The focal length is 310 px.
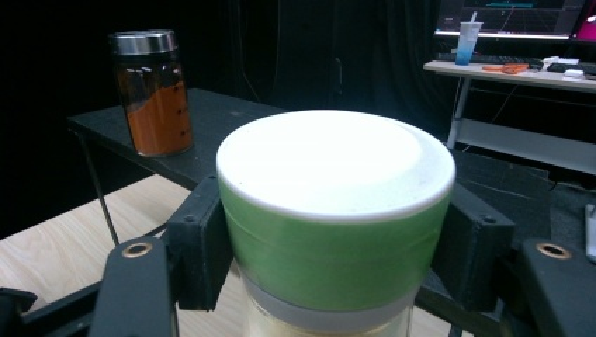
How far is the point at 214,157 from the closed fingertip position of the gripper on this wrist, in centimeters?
19.8

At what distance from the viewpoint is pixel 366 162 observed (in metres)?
0.073

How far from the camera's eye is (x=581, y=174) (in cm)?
188.9

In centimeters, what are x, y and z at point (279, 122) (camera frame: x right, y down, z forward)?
(-0.5, -1.4, 9.3)

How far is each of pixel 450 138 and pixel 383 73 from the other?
2.355 feet

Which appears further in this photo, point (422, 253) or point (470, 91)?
point (470, 91)

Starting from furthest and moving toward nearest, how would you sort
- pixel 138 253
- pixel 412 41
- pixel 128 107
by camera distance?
pixel 412 41
pixel 128 107
pixel 138 253

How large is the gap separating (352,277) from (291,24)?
6.217 feet

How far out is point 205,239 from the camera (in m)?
0.070

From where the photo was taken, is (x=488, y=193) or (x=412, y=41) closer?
(x=488, y=193)

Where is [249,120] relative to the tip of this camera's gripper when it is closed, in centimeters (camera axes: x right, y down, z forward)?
(-6.9, -7.2, 27.9)

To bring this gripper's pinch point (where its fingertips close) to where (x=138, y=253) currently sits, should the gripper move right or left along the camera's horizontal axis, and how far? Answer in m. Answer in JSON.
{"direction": "left", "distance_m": 0.043}

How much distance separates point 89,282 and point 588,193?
2.600 metres

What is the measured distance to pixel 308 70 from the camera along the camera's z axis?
1.822 metres

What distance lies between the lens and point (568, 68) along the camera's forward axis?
4.205 ft

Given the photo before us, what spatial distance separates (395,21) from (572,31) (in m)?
1.005

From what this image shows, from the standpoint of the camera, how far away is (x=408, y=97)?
2.320m

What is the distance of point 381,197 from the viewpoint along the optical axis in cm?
6.1

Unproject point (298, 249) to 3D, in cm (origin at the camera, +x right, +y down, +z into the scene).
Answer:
(0.0, 1.6, 6.1)

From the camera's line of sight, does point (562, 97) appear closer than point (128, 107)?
No

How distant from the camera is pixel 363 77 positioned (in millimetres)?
2385

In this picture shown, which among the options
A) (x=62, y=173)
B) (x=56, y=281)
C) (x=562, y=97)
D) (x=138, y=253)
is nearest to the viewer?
(x=138, y=253)

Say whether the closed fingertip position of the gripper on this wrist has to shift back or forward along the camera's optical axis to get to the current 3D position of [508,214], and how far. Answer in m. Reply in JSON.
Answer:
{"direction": "forward", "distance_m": 0.102}

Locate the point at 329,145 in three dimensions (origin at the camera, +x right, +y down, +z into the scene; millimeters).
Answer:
(9, -6, 80)

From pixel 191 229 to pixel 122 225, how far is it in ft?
1.835

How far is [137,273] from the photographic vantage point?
0.193 feet

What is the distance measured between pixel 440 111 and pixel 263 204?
97.04 inches
